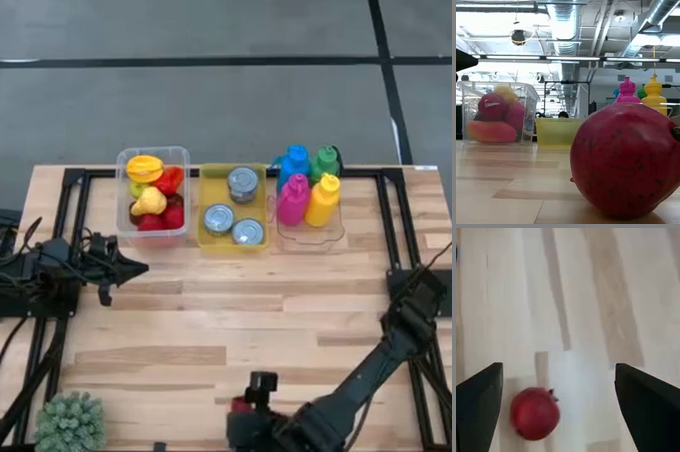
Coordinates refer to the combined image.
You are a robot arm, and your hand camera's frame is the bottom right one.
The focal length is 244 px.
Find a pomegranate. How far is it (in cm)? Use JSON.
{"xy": [536, 413], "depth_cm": 21.2}
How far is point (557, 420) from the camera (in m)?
0.22
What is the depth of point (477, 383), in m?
0.08
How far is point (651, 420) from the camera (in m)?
0.08
